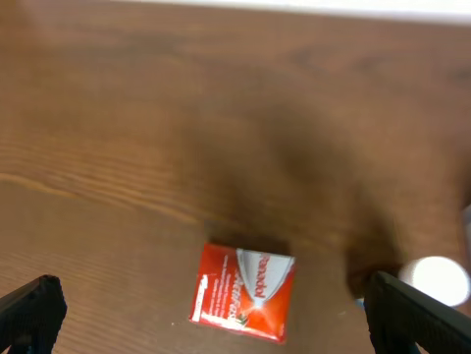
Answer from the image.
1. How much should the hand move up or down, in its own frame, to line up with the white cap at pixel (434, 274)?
down: 0.068 m
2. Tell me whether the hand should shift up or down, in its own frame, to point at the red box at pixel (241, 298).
down
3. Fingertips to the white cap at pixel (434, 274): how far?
around 0.176 m
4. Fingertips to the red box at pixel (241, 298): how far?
around 0.198 m
